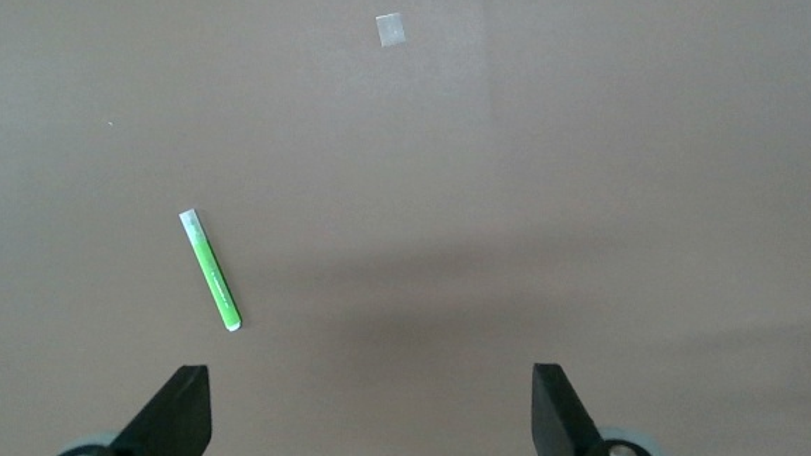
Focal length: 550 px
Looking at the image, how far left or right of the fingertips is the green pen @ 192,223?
8.3 in left
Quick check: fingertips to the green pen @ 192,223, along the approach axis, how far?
15.6 in
